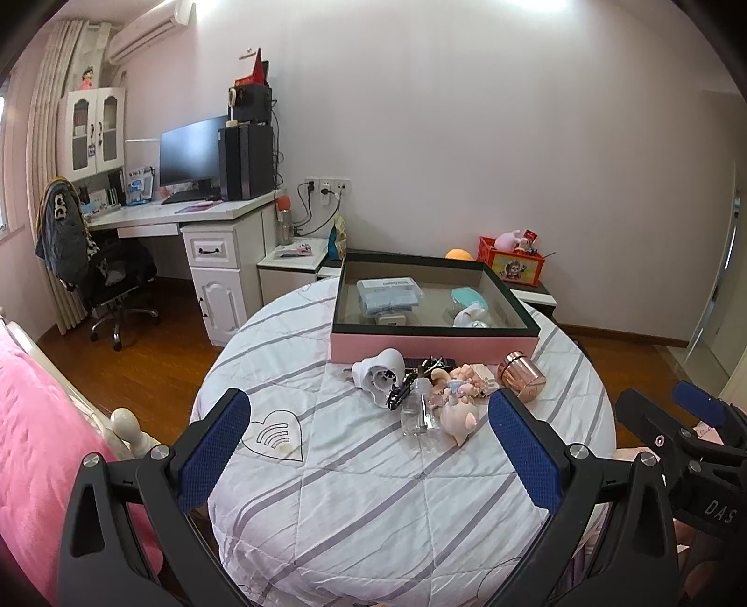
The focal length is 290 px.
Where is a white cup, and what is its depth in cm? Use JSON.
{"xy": [378, 373], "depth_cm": 31.4}
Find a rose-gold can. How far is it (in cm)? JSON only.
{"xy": [521, 376], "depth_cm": 29.5}
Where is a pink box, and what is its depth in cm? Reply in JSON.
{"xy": [433, 345], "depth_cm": 34.5}
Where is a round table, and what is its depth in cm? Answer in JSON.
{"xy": [373, 490], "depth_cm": 21.2}
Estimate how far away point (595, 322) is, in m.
1.595
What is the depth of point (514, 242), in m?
1.297
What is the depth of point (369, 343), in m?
0.343
